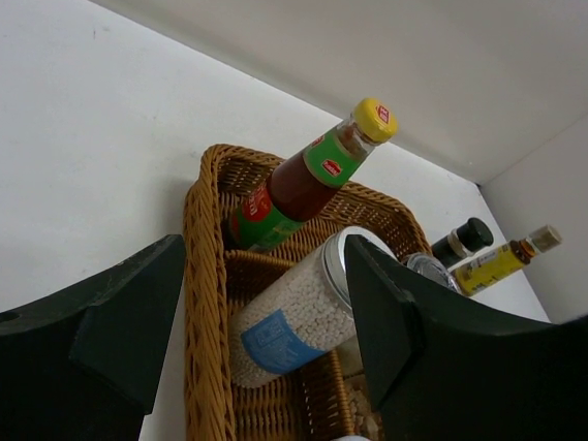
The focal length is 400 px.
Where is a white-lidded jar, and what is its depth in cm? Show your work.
Pixel: (300, 317)
Endpoints: (281, 277), (335, 345)
Apparent size = sqrt((335 - 281)**2 + (345 - 277)**2) = 87 px
Physical size ~ 5.4 cm
Distance from the camera = focal length * physical size / apparent size = 400 * 5.4 / 87 = 24.8 cm
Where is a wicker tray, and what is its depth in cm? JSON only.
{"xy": [302, 405], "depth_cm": 32.6}
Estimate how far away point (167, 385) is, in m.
0.29
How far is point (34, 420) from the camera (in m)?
0.06
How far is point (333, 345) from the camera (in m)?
0.25
